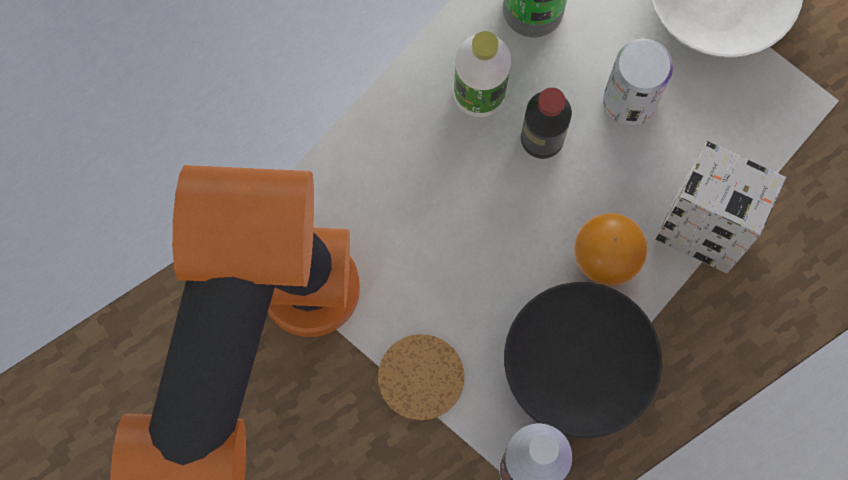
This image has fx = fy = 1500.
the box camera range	161 cm
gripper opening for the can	6 cm
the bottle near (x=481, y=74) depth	170 cm
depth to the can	170 cm
